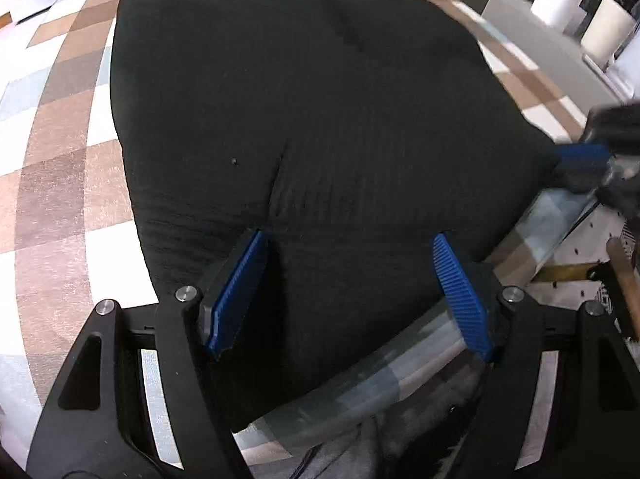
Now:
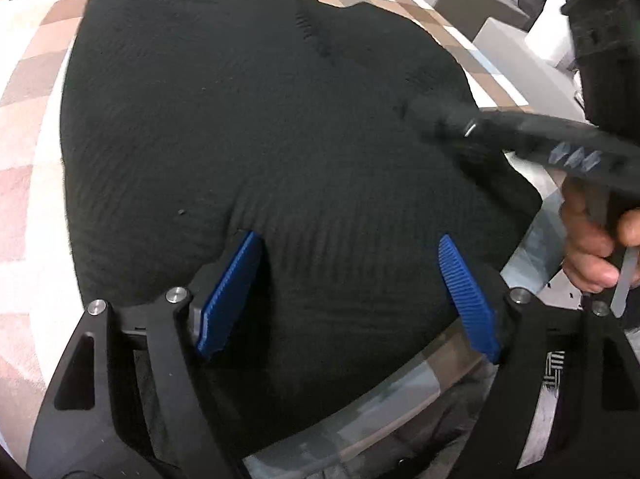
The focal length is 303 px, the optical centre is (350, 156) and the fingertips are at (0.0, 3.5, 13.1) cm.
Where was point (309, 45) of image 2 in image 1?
[329, 29]
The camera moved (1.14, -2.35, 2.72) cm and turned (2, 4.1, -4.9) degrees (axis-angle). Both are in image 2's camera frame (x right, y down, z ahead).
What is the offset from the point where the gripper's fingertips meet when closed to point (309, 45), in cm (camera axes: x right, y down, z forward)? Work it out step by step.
Match in image 1: (329, 29)
Lens distortion: too large to triangulate
Depth: about 23.3 cm
Right of the camera: about -3.4 cm
Down from the camera: about -9.0 cm
From the fingertips = (right, down, depth) - fingertips = (-3.4, -9.0, 23.3) - (0.0, 3.5, 13.1) = (-3.4, -12.5, 10.2) cm
Between the fingers? no
